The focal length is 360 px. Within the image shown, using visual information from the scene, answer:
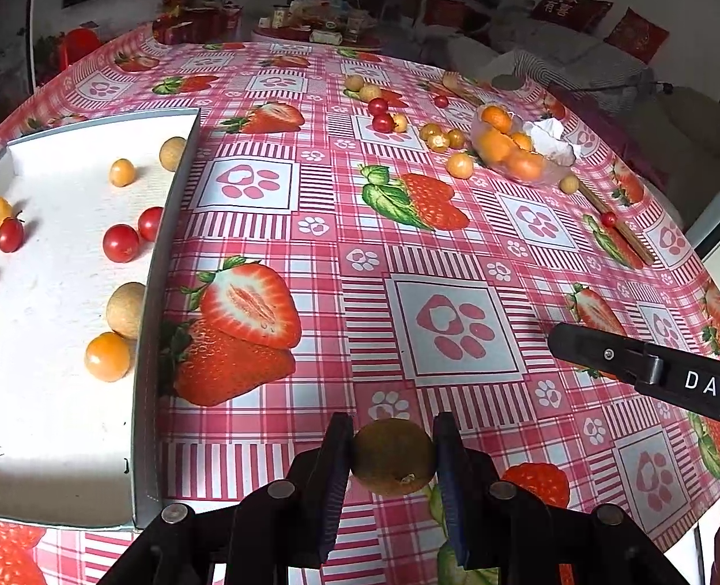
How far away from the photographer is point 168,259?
177 millimetres

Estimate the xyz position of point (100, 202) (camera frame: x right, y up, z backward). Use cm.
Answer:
(-18.5, 6.9, -19.9)

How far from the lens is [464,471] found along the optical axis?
0.08 m

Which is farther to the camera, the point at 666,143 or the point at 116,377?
the point at 666,143

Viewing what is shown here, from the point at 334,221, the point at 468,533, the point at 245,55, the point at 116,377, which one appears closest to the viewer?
the point at 468,533

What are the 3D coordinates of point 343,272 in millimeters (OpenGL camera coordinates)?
(-10, 12, -206)

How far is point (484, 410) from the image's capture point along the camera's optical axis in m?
0.17

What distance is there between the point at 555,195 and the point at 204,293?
37.5 cm

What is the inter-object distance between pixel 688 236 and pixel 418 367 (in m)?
1.09

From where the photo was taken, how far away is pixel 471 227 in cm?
26.5

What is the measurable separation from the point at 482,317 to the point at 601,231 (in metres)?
0.25

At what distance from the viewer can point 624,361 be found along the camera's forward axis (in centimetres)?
11.0

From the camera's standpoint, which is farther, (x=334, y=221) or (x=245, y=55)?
(x=245, y=55)

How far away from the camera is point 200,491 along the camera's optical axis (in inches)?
4.57

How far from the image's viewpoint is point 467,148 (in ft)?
1.22

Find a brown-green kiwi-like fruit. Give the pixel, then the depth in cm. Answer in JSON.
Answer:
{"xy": [393, 459], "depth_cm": 9.6}

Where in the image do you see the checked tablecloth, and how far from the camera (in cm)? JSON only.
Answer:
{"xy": [448, 260], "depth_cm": 23.3}

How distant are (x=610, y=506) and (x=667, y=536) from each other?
18.7cm

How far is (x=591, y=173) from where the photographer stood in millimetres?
446
